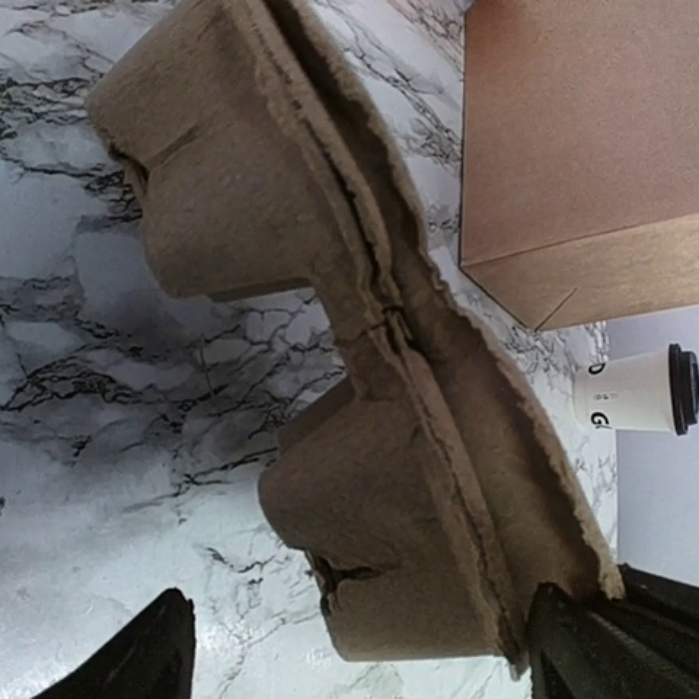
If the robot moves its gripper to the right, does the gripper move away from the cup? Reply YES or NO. NO
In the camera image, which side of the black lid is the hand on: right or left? left
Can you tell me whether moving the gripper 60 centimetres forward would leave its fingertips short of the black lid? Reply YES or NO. NO
